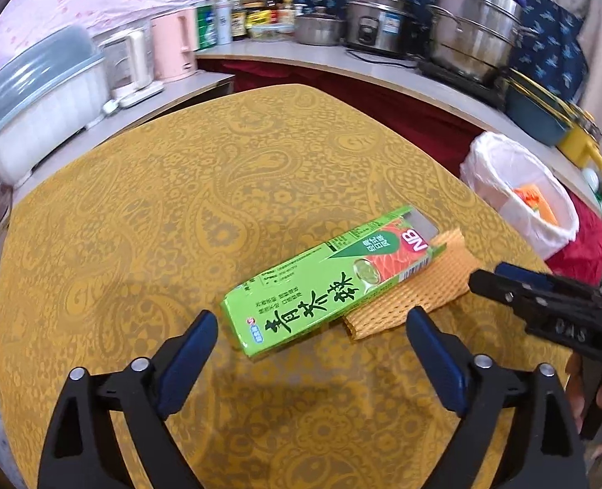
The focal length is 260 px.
| pixel of the green carton | (330, 282) |
| camera-to-point (292, 186) distance | 27 cm |
